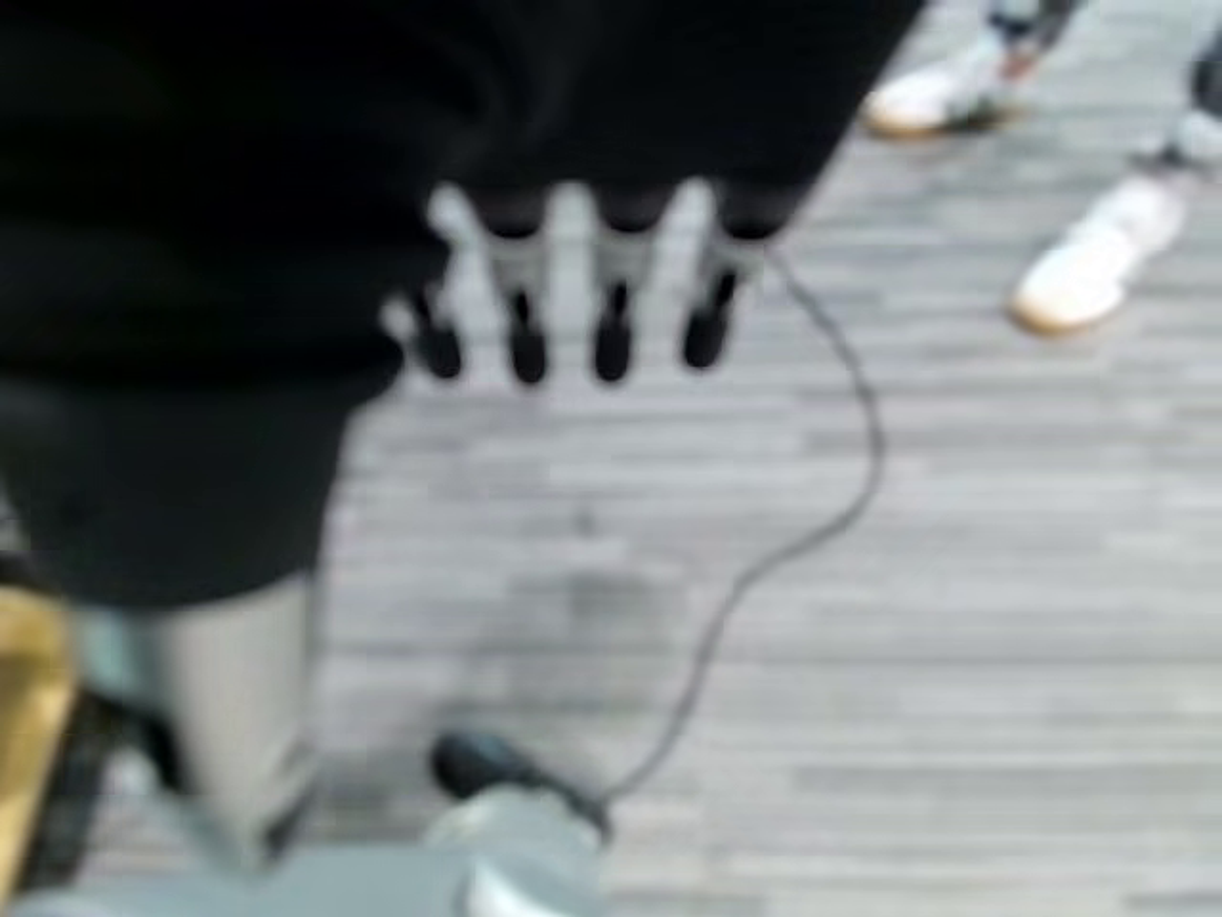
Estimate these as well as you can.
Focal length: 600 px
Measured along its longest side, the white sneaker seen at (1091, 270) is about 0.278 metres.
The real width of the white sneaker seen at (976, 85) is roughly 0.106 metres.
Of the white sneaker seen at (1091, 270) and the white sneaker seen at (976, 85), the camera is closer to the white sneaker seen at (1091, 270).
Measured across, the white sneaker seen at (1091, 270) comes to 0.106 metres.
